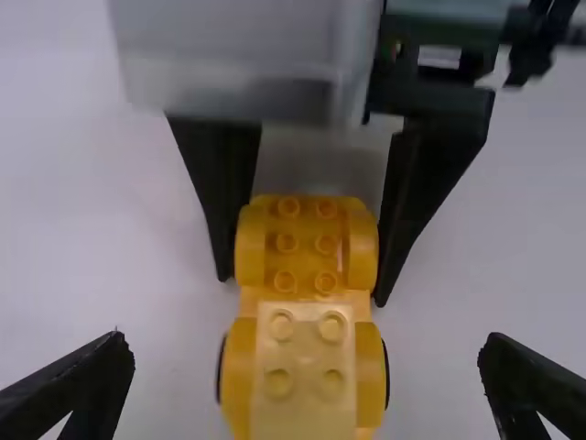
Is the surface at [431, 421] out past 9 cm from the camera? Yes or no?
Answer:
yes
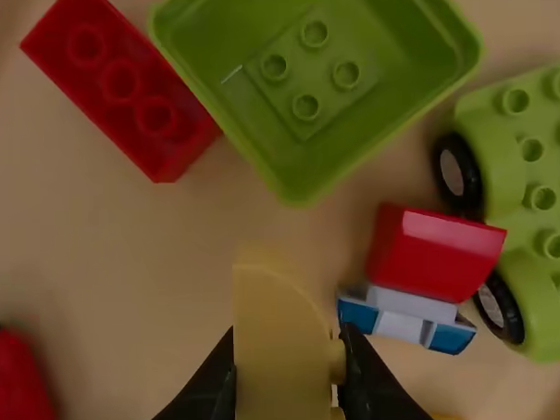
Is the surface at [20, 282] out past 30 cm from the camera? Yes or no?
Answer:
no
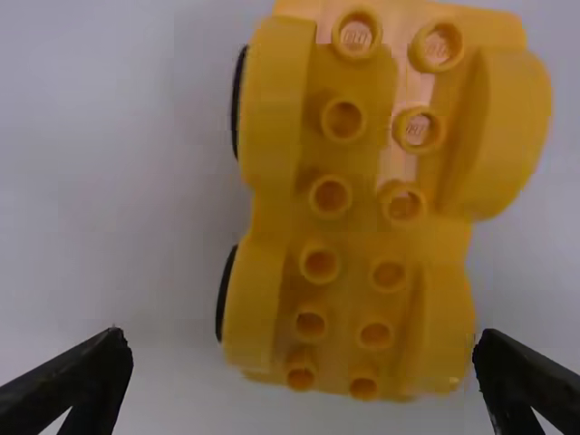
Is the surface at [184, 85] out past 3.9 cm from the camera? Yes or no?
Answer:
yes
